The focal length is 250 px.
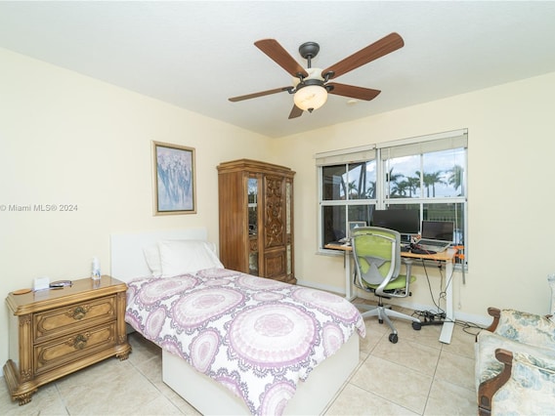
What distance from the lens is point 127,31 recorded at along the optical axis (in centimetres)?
174

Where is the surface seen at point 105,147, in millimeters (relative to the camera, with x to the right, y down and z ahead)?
(-1723, -599, 2431)

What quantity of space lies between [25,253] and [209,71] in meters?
2.19

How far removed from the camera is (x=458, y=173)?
10.2ft

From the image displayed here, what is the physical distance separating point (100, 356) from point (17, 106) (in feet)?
6.99

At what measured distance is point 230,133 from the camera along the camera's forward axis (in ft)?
12.3

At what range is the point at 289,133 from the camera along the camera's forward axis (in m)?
4.30

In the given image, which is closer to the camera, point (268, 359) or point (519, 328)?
point (268, 359)

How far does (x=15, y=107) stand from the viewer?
1.92 meters

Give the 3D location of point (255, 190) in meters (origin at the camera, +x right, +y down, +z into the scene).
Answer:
(-0.31, -0.23, 3.45)

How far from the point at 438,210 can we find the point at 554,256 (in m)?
1.04

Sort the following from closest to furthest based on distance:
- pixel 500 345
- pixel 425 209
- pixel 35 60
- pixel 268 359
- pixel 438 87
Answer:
1. pixel 268 359
2. pixel 500 345
3. pixel 35 60
4. pixel 438 87
5. pixel 425 209

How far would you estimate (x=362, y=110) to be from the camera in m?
3.36

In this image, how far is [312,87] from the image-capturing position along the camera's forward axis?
1.68 metres

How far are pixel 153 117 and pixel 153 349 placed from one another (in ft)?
7.96

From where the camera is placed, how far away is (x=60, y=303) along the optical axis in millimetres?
1775

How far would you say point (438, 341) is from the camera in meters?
2.55

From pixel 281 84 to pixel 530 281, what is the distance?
319cm

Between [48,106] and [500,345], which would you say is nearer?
[500,345]

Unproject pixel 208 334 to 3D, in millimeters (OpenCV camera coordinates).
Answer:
(-427, 777, 1533)

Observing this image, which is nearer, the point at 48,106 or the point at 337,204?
the point at 48,106

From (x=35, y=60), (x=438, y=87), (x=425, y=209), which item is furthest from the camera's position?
(x=425, y=209)

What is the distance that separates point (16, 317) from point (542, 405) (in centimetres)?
303
